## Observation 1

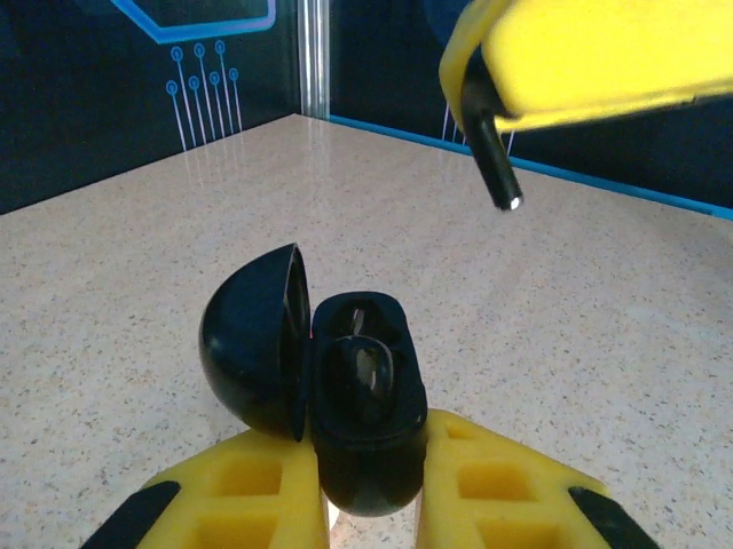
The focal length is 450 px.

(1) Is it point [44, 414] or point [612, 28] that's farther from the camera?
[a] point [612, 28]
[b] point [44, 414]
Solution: b
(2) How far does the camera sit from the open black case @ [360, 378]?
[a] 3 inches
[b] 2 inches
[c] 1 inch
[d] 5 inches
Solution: a
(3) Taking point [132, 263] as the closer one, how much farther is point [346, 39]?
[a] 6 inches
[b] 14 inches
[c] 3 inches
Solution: b
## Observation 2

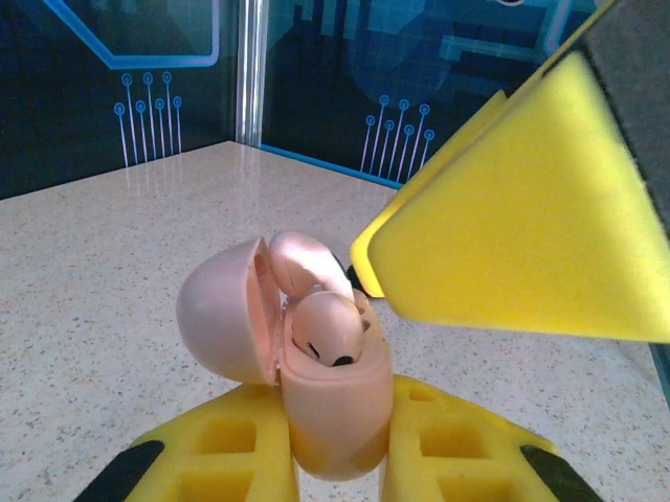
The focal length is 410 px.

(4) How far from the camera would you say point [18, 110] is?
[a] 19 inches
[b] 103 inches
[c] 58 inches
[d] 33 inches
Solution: a
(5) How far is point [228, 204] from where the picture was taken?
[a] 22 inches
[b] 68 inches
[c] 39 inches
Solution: a
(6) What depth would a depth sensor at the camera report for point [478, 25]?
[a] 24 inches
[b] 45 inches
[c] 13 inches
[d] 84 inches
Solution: a
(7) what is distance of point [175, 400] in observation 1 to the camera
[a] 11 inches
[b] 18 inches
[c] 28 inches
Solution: a
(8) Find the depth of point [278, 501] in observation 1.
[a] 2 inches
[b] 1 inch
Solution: a
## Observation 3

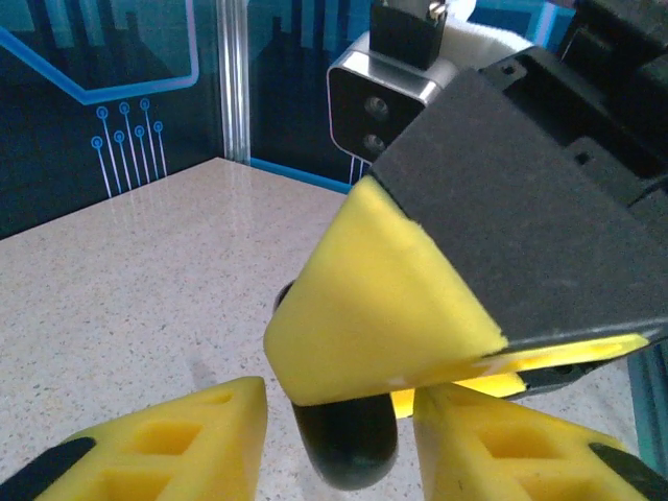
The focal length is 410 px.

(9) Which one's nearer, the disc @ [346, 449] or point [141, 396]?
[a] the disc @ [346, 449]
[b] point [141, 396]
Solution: a
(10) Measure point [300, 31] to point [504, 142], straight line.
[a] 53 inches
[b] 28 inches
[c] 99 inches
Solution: b
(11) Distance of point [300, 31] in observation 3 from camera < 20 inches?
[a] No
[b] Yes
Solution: a
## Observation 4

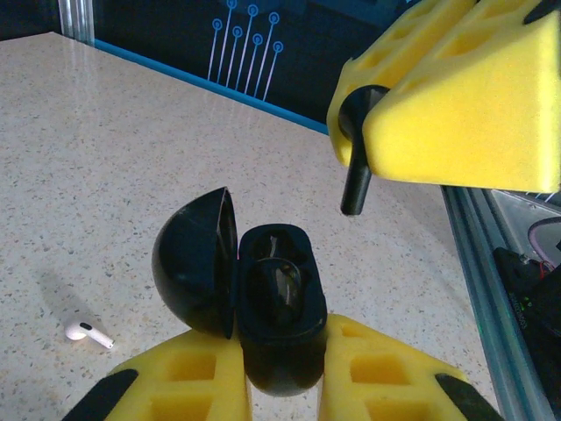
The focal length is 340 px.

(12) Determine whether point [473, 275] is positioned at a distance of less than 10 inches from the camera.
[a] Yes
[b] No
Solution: b
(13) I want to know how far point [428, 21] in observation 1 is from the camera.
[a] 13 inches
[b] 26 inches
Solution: b
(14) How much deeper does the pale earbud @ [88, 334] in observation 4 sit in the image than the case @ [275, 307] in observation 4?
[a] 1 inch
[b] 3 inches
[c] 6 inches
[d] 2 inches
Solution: c
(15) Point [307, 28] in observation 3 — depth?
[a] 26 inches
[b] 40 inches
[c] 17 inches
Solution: a
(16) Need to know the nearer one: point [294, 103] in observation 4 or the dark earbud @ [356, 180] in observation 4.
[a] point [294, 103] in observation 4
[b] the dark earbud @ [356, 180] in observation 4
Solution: b
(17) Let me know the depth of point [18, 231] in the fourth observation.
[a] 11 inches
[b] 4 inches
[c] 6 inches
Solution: a
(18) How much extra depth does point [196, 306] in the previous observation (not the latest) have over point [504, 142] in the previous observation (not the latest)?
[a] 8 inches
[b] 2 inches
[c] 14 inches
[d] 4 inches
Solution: c
